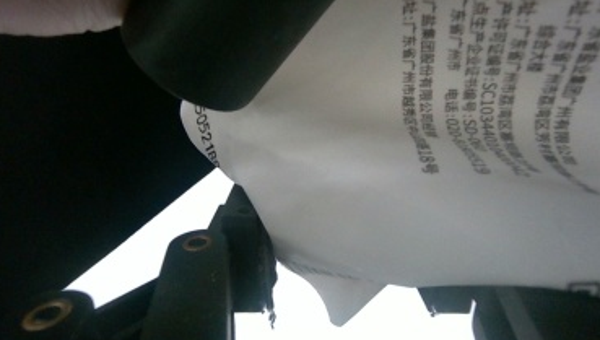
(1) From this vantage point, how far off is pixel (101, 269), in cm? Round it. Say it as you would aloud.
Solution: thirty-nine centimetres
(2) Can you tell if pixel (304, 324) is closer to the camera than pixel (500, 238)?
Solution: no
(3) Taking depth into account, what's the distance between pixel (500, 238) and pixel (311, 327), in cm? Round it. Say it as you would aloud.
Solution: twenty centimetres
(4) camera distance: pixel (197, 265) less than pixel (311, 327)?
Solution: yes
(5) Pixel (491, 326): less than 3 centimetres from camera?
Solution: no
